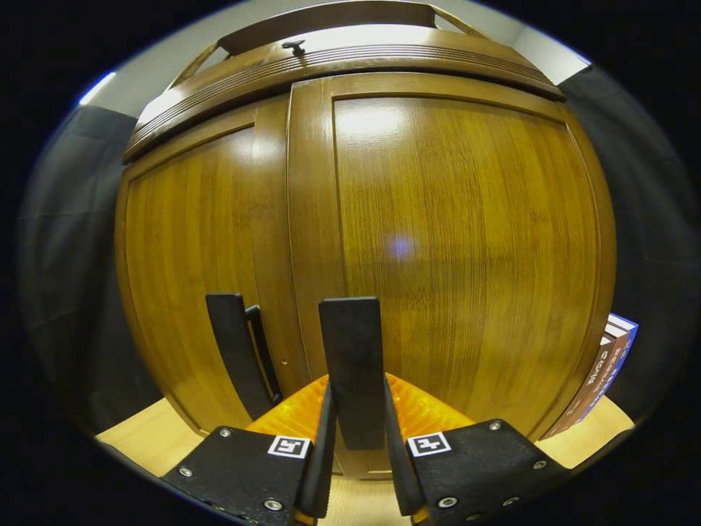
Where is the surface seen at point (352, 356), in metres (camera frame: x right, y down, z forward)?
(0.001, 0.056, 0.115)

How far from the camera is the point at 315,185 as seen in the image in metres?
0.147

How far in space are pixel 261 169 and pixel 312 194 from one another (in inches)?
2.26

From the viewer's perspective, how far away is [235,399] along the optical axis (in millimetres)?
190

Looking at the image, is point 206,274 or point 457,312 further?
point 206,274

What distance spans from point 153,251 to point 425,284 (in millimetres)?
271

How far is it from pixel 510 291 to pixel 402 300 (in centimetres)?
8.2

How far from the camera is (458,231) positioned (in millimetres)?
142

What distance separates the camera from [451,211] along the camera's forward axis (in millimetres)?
141

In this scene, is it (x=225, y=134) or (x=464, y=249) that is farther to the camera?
(x=225, y=134)

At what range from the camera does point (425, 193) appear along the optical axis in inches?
5.62

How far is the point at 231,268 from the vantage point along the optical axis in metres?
0.174

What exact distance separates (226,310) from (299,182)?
0.348 feet

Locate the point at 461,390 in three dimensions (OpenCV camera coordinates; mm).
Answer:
(94, 122, 155)

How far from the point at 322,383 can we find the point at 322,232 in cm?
10.7

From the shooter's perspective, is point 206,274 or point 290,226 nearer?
point 290,226

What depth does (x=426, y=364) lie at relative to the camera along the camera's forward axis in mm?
156

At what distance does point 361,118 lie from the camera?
143 mm

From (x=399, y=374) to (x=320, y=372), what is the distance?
0.204 feet

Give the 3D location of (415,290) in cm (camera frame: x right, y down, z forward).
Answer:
(4.3, 2.1, 15.1)

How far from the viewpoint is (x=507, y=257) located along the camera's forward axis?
5.45 inches
